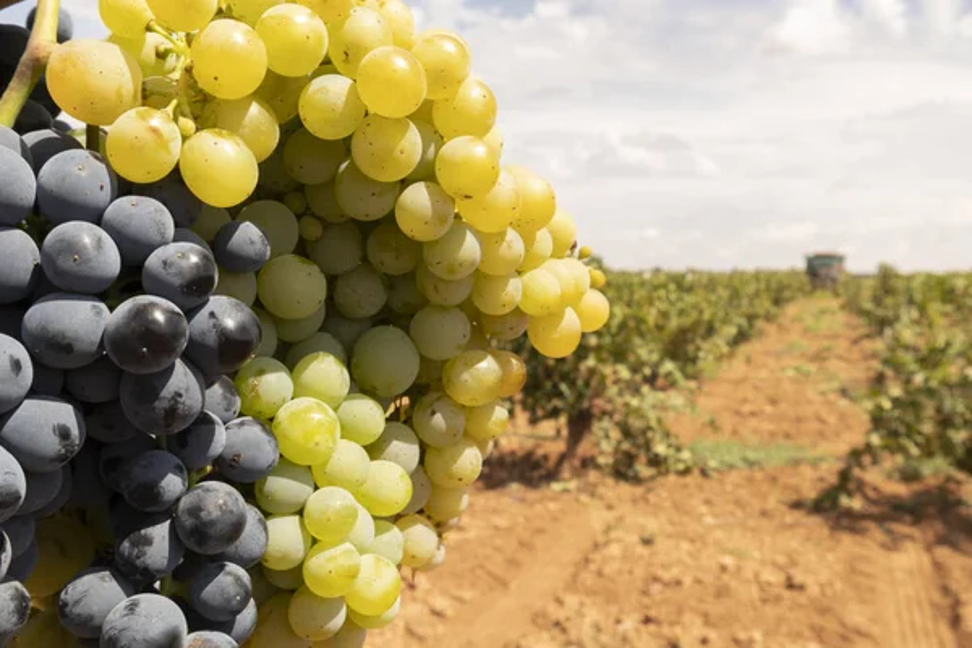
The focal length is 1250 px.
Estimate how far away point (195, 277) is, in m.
0.240
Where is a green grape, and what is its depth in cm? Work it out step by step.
Position in the image: (94, 80)
Edge pixels: (47, 63), (140, 99)
Span in pixels = √((140 − 47)² + (99 − 63)²) = 100 px
Real span ≈ 1.9 cm
Distance from the camera = focal length × real span / span in pixels = 1250 × 1.9 / 100 = 23.8 cm
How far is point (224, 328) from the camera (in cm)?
24.2
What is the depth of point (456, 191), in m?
0.258
